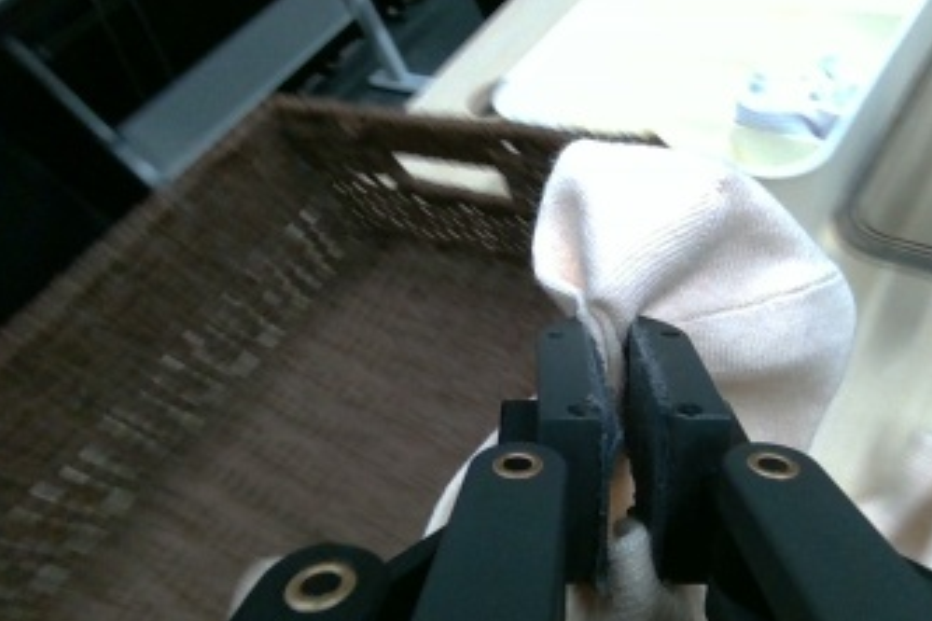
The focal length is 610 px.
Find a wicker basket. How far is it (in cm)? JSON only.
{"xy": [230, 401], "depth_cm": 38.4}
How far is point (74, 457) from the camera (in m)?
0.329
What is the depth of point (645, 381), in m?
0.092
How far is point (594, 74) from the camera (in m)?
0.426
